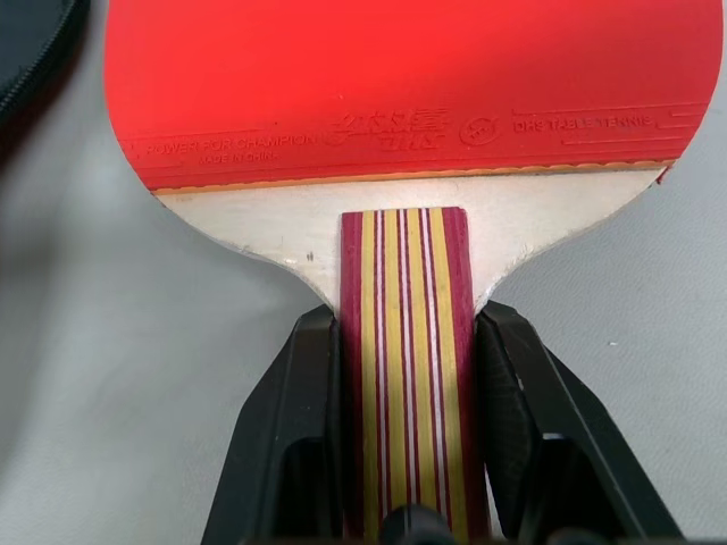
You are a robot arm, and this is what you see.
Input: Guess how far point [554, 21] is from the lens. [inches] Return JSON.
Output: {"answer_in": 3.7}
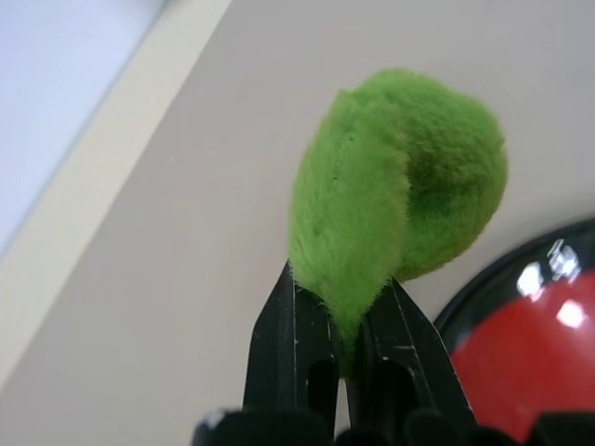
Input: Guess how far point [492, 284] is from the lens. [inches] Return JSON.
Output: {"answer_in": 5.9}
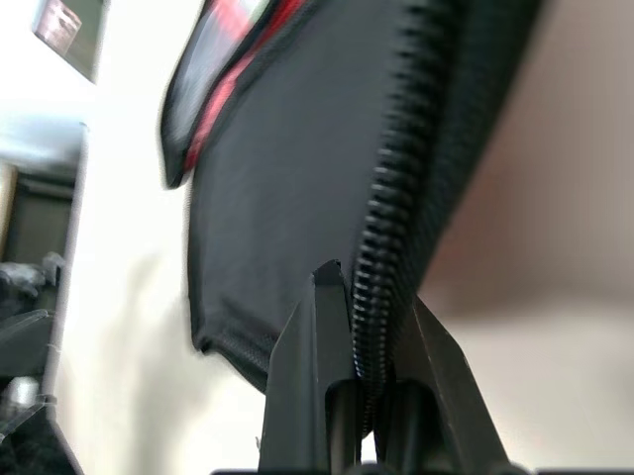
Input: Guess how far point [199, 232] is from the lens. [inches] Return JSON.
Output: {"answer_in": 9.8}
